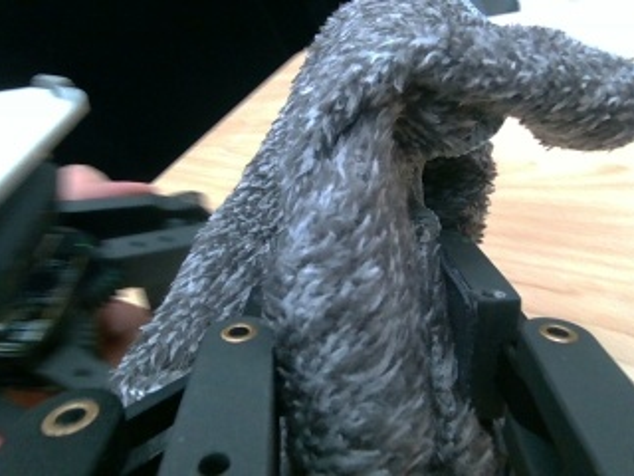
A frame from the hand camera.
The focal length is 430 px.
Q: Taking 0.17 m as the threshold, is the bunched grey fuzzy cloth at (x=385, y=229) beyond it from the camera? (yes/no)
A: no
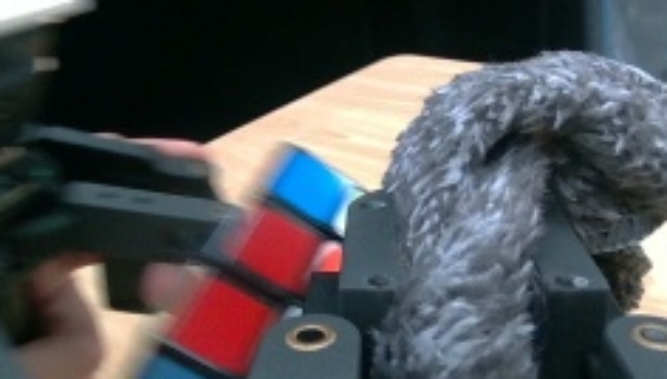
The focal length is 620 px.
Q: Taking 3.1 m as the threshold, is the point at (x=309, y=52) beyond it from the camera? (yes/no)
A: no
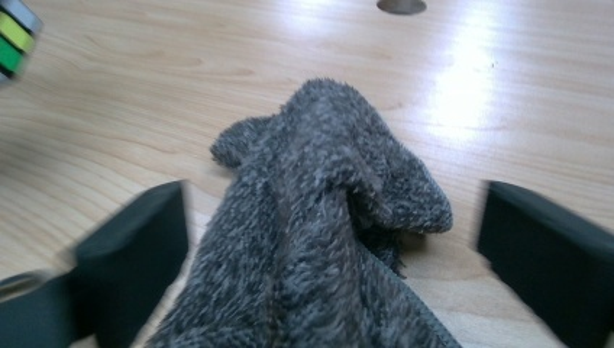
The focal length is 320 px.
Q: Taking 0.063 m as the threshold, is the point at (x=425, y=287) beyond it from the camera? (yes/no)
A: yes
